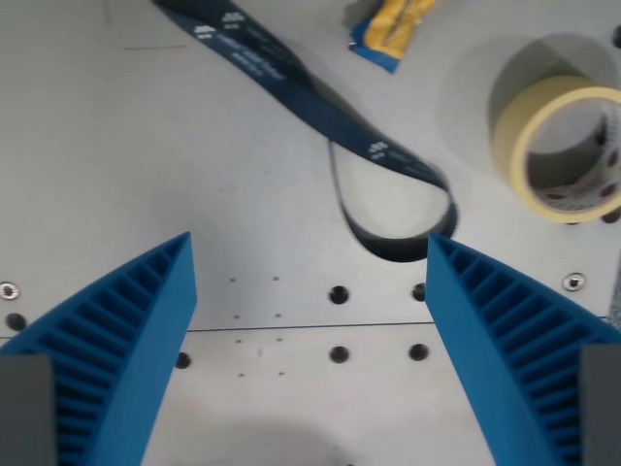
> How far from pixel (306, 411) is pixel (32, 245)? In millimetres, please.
282 millimetres
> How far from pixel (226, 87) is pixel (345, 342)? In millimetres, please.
242 millimetres
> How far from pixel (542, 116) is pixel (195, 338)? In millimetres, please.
333 millimetres
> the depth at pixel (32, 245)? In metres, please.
0.482 metres
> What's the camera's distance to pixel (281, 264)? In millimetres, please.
491 millimetres
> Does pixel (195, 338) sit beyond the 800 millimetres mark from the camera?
no
